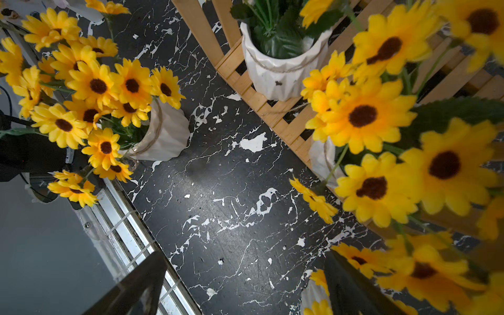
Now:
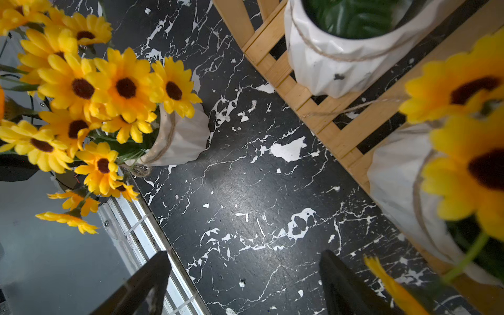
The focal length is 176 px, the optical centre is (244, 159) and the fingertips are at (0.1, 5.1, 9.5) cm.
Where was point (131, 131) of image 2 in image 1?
[132, 118]
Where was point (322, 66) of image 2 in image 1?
[267, 76]
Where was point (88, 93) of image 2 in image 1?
[101, 89]
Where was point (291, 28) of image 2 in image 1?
[246, 52]
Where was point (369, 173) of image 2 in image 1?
[308, 152]
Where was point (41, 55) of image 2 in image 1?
[67, 62]
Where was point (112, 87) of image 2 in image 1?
[124, 83]
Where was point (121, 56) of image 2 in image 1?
[131, 63]
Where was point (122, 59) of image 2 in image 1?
[131, 65]
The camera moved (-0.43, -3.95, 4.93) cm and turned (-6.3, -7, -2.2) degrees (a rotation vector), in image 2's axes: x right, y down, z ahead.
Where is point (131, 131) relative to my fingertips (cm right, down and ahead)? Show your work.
In image 1: (132, 118)
Lens distortion: small
Corrected for the turn = (132, 118) rotated by (6.3, 7, 2.2) degrees = (159, 97)
Parallax in y = 97 - 131 = -34 px
Pixels from centre = 97 - 159 = -62 px
Depth = (focal length · move down - pixels from centre · move ahead) / parallax = (176 · (-3.95) - (-62) · 4.93) / (-34) = (-695.2 - (-305.66)) / (-34) = -389.54 / (-34) = 11.5 cm
Right of the camera = (x - centre x) · depth / focal length = (131 - 244) · 11.5 / 176 = -7.4 cm
Down from the camera = (y - centre y) · depth / focal length = (131 - 159) · 11.5 / 176 = -1.8 cm
From the fingertips = (right, down, depth) - fingertips = (-7.4, -1.8, 11.5) - (0.1, 5.1, 9.5) = (-7.5, -6.9, 2.0) cm
Between the fingers? no
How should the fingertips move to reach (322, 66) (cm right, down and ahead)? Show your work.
In image 1: (267, 76)
Lens distortion: small
Corrected for the turn = (267, 76) rotated by (6.3, 7, 2.2) degrees = (295, 50)
Parallax in x = 295 - 322 = -27 px
Pixels from centre = 295 - 244 = 51 px
Depth = (focal length · move right - pixels from centre · move ahead) / parallax = (176 · (-0.43) - 51 · 4.93) / (-27) = (-75.68 - 251.43) / (-27) = -327.11 / (-27) = 12.1 cm
Right of the camera ≈ 5.3 cm
Down from the camera ≈ -5.9 cm
From the fingertips = (right, down, depth) - fingertips = (5.3, -5.9, 12.1) - (0.1, 5.1, 9.5) = (5.2, -11.0, 2.6) cm
Between the fingers? no
